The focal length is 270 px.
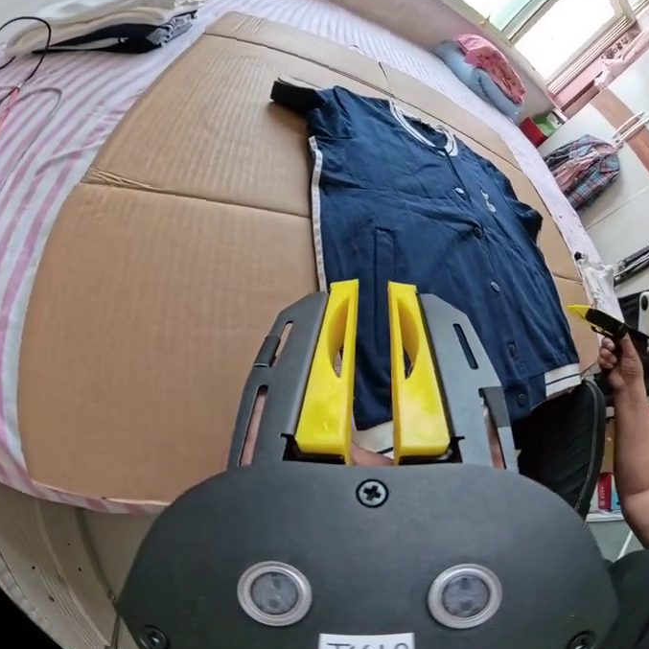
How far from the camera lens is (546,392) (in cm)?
42.6

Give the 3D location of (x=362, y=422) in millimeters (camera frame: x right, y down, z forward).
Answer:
(37, 100, 264)

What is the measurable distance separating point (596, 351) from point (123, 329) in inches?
47.04

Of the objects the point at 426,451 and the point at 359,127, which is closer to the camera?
the point at 426,451

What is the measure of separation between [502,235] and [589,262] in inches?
33.43

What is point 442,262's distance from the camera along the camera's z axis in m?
0.394

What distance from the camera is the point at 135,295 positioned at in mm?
225

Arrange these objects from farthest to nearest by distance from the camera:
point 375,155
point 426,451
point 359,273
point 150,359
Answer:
1. point 375,155
2. point 359,273
3. point 150,359
4. point 426,451

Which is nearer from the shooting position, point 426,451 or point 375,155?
point 426,451

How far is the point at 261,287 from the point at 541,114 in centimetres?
379.8

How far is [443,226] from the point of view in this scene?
425mm

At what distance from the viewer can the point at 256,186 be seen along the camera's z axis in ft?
1.031

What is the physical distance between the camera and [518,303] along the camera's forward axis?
0.457m

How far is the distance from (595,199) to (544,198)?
155.9 cm

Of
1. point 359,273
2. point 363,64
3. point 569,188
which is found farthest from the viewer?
point 569,188

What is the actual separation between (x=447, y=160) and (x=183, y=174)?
1.941 ft

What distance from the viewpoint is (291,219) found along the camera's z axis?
0.319 metres

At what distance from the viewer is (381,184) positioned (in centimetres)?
40.5

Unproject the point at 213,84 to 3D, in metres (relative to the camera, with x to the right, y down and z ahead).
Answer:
(-0.225, -0.419, 0.346)

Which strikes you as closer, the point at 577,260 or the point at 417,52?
the point at 577,260

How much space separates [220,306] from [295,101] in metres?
0.390

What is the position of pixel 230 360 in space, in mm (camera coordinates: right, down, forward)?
(-87, 35, 246)

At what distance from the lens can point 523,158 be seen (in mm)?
1097
